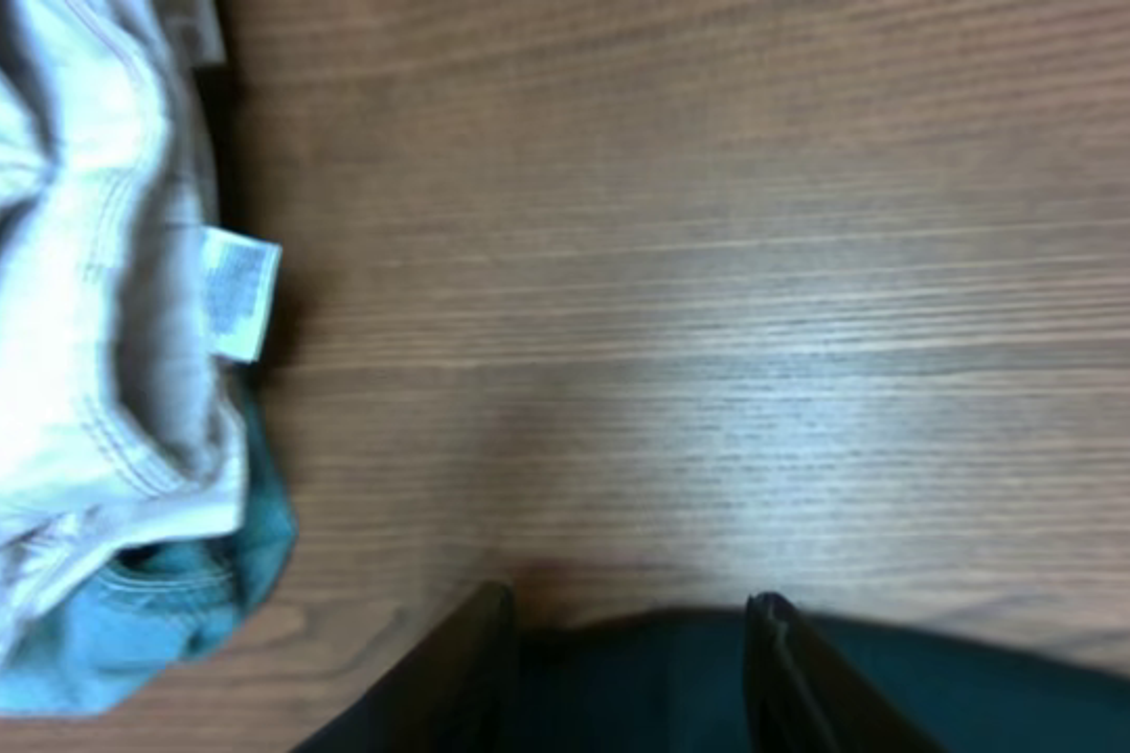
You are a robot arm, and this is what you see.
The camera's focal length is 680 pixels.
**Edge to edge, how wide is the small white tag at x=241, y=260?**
roughly 2.0 cm

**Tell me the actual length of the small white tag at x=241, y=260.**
roughly 3.6 cm

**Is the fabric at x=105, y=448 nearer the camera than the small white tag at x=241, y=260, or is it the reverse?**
the fabric

